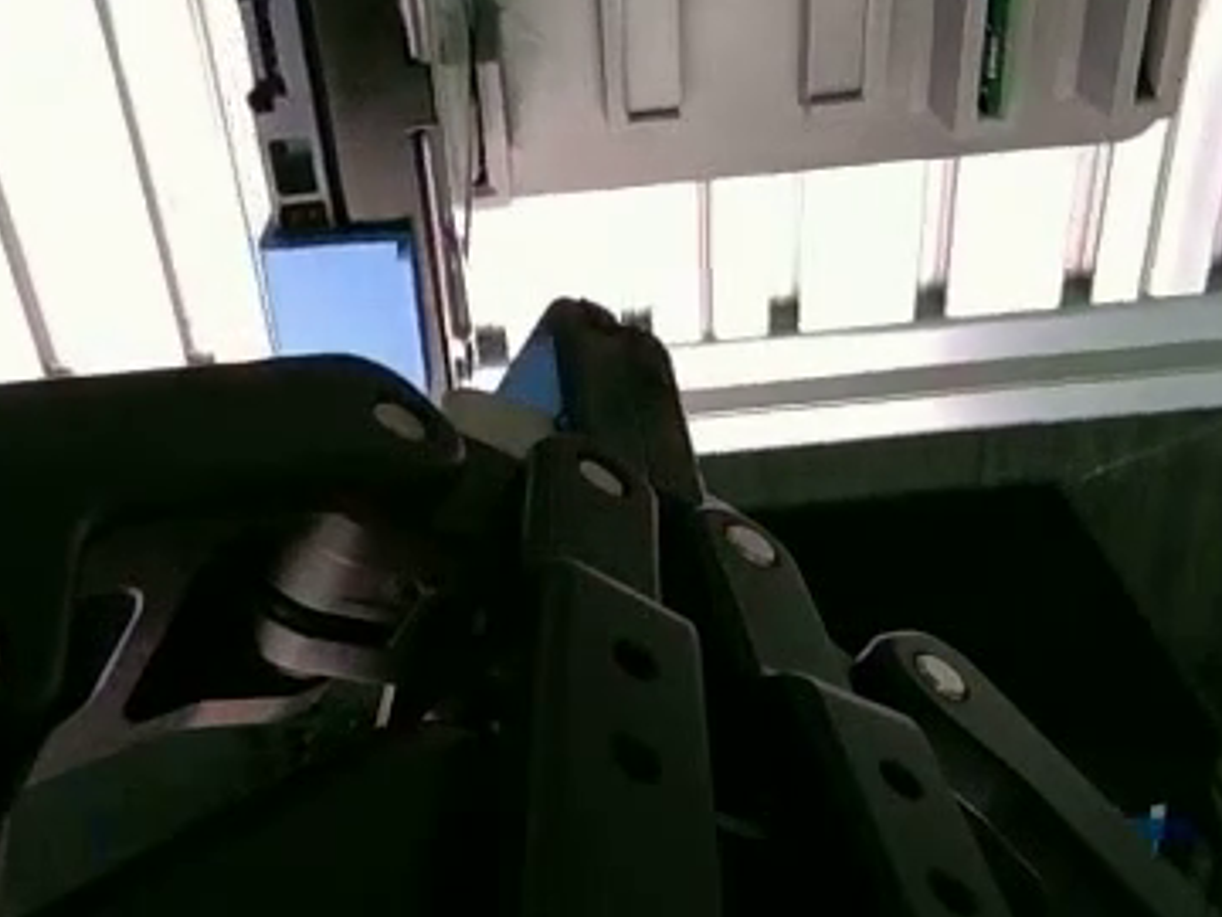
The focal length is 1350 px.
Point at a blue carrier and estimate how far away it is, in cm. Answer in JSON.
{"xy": [341, 303], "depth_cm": 18.5}
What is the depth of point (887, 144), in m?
0.327
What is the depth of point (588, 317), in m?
0.160
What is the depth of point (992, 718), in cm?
11.6
